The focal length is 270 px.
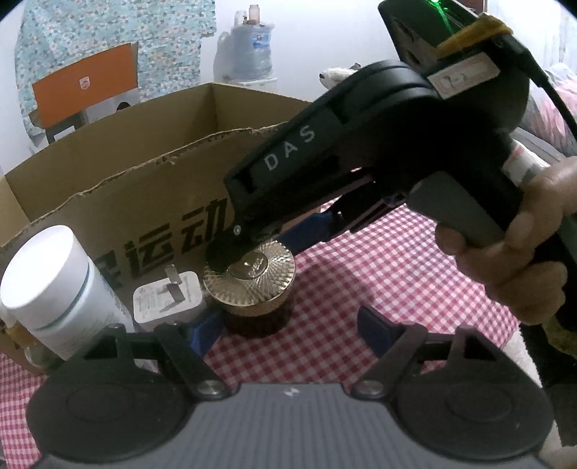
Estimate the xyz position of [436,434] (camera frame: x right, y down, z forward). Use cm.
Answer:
(3.0, 4.0, 3.9)

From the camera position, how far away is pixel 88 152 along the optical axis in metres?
0.25

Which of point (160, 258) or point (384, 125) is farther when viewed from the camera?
point (160, 258)

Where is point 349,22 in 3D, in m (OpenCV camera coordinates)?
(0.491, -1.872, 1.657)

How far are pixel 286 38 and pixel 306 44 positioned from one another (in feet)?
0.59

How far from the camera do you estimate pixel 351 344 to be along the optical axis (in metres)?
0.17

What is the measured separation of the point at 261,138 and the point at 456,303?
0.20 m

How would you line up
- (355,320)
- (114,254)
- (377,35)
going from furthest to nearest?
(377,35) → (355,320) → (114,254)

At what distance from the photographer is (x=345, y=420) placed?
49mm

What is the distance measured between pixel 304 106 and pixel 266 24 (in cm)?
167.7

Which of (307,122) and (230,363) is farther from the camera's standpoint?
(230,363)

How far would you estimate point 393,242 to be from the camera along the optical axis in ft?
0.79

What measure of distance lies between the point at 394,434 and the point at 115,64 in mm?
1240

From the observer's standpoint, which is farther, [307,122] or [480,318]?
[480,318]

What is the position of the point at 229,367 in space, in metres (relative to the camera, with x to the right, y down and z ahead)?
(-0.040, 0.081, 0.159)

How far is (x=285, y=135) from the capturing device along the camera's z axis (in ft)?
0.30

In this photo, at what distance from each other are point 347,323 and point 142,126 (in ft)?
1.07

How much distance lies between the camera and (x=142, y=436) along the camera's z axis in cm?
3.9

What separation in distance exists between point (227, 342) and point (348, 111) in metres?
0.16

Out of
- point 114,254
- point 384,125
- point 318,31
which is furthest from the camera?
point 318,31

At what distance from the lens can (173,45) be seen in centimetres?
124.1

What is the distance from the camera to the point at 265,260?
0.538 ft

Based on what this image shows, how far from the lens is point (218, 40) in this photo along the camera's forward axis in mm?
1370
